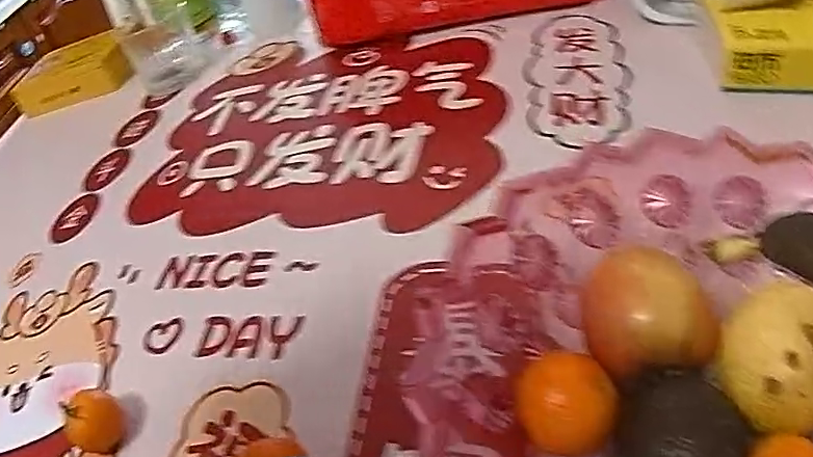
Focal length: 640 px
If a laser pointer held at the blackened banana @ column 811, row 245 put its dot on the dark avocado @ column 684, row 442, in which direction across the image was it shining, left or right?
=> Left
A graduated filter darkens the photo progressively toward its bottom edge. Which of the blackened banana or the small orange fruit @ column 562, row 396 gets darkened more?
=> The small orange fruit
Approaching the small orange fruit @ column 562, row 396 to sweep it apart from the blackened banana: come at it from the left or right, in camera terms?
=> Right
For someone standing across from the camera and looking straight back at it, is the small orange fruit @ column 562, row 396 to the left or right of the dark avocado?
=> Right
